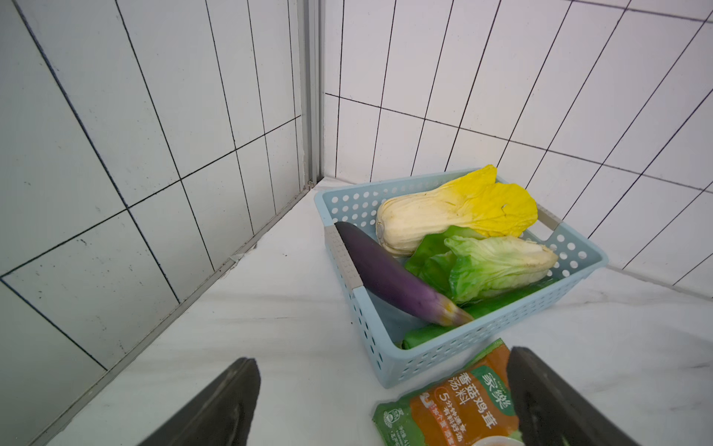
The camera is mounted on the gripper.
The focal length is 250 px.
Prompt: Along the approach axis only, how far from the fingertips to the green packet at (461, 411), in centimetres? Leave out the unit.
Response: 6.2

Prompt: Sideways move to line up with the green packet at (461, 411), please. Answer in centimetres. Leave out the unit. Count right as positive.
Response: +8.0

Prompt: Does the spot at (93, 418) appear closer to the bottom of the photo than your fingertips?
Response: yes

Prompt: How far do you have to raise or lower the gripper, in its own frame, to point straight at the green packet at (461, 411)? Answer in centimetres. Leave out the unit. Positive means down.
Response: +14.5

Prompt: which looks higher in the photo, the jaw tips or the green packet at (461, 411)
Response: the jaw tips

